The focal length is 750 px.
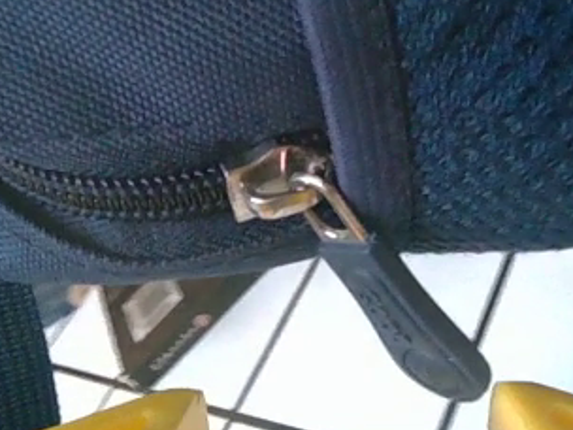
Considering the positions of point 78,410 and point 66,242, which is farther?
point 78,410

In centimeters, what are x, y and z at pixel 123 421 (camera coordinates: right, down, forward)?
(-1.7, 2.2, 8.3)

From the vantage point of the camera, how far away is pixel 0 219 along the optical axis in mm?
86

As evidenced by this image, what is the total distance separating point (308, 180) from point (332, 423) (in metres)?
0.196

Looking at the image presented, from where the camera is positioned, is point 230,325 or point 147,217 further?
point 230,325

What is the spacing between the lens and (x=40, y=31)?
0.076 m

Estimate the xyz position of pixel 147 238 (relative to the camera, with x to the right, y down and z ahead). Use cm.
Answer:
(-1.6, 0.3, 8.7)

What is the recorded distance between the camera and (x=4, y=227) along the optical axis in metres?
0.087

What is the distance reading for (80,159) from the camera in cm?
8.2

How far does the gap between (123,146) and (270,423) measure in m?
0.219

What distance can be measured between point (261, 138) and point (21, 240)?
0.099ft

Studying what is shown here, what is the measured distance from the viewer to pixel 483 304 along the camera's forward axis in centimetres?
24.9

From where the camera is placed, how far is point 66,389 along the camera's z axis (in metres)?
0.408

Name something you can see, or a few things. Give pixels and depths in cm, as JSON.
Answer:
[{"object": "backpack", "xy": [14, 29], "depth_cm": 7.6}, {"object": "metal slider", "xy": [278, 189], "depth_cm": 8.3}]

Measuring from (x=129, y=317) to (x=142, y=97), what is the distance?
319 millimetres

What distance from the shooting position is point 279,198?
8.3cm

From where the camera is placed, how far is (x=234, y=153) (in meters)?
0.083

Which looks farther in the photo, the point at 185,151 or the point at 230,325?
the point at 230,325
